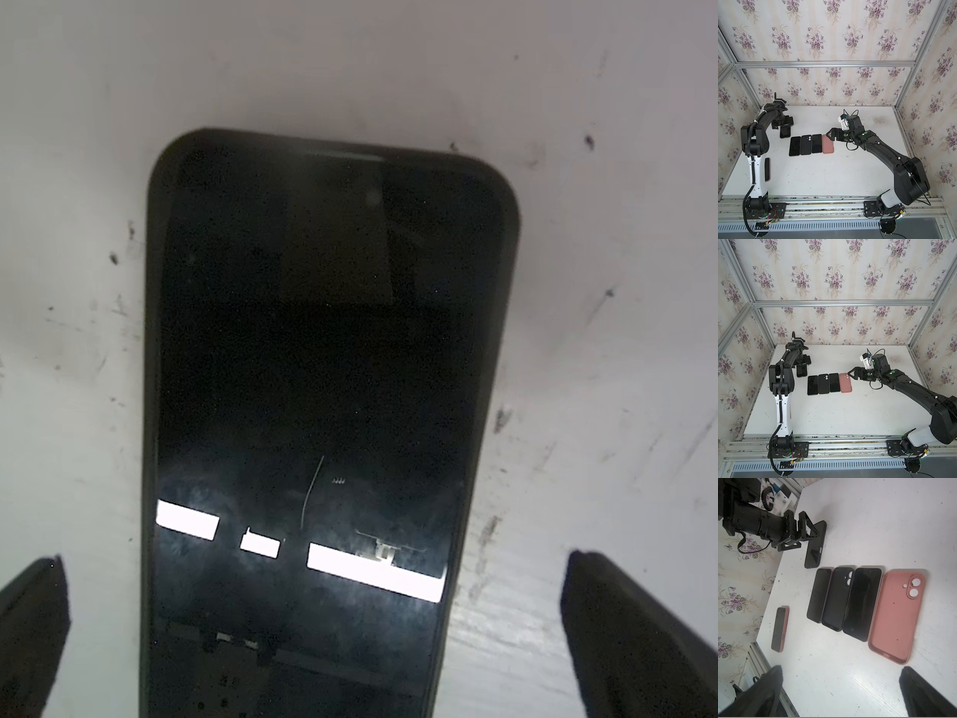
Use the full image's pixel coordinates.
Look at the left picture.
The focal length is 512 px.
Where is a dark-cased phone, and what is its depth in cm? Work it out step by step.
Position in the image: (326, 358)
Endpoints: (142, 440), (480, 450)
Apparent size = √((480 - 142)² + (450 - 440)²) = 338 px
Physical size ≈ 7.5 cm
Depth = focal length · physical size / apparent size = 512 · 7.5 / 338 = 11.4 cm
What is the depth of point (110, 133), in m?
0.11
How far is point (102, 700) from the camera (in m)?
0.14
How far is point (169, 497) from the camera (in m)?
0.12
